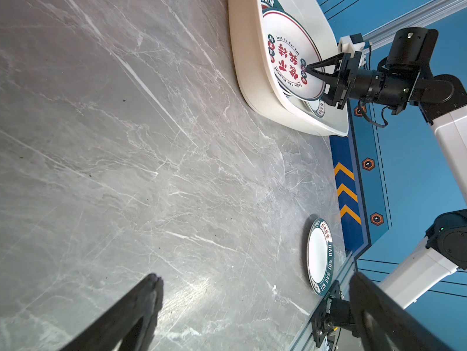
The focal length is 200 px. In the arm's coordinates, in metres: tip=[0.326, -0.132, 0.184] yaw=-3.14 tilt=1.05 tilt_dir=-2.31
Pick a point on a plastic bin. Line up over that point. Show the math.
Plastic bin: at (255, 91)
Where the gripper would land: (125, 252)
Error right in the picture ≈ 0.153 m
Error up in the picture ≈ 0.233 m
Picture right, in the arm's axes = (cos(yaw), sin(yaw)) = (cos(-3.14), sin(-3.14)) = (-1.000, -0.002)
Picture up, in the arm's axes = (-sin(yaw), cos(yaw)) = (0.002, -1.000)
Move = error right × picture right + error up × picture up = 0.153 × (-1.000, -0.002) + 0.233 × (0.002, -1.000) = (-0.153, -0.233) m
New position = tip + move = (0.326, -0.132) + (-0.153, -0.233) = (0.173, -0.365) m
Length of the move = √((-0.153)² + (-0.233)²) = 0.279 m
Lined up already (within 0.02 m)? 0.279 ≥ 0.02, so no
